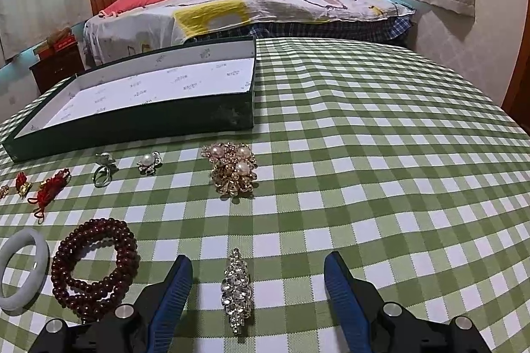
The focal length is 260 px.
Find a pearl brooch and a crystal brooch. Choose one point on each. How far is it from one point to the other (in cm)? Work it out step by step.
Pearl brooch: pixel (231, 169), depth ≈ 16.8 cm
Crystal brooch: pixel (239, 292), depth ≈ 11.6 cm
Gap in the image plane ≈ 6.3 cm
Depth gap = 16.8 − 11.6 = 5.2 cm
Straight-line distance = √(gap in the image plane² + depth gap²) = √(6.3² + 5.2²) = 8.2 cm
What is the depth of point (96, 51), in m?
1.408
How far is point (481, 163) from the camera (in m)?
0.173
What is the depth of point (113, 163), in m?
0.195
